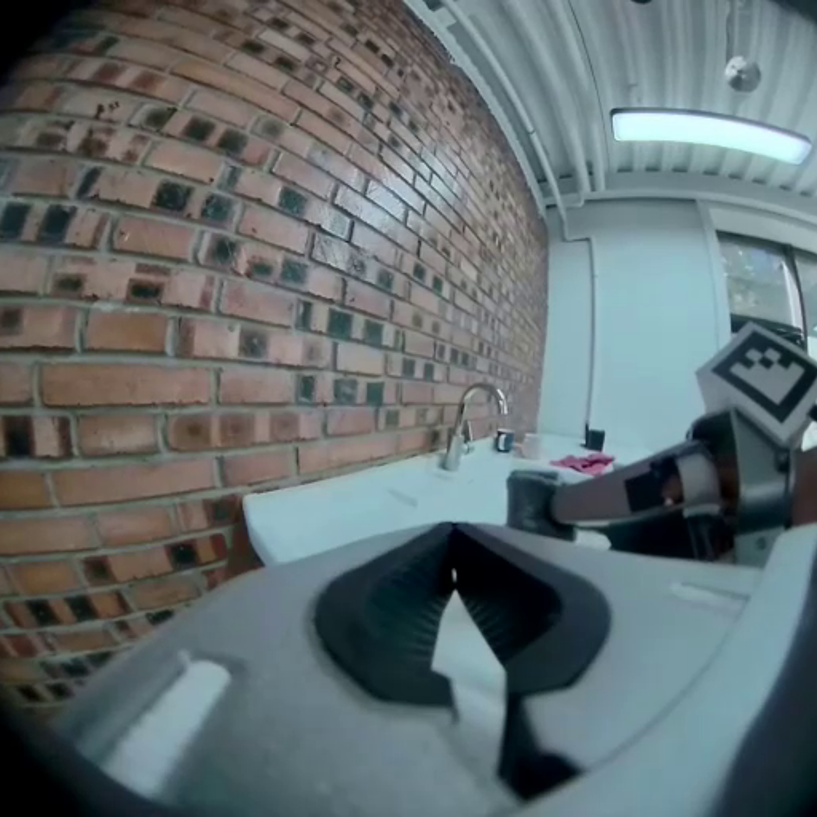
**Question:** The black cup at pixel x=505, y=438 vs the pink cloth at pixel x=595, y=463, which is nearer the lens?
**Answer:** The pink cloth.

